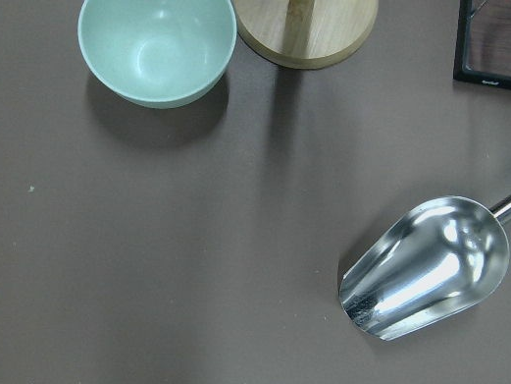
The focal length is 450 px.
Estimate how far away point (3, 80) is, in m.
0.43
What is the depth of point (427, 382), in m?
0.41
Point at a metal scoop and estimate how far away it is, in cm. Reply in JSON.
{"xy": [440, 260], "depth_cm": 40.3}
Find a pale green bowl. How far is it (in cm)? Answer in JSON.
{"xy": [161, 53], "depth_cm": 43.1}
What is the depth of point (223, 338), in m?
0.41
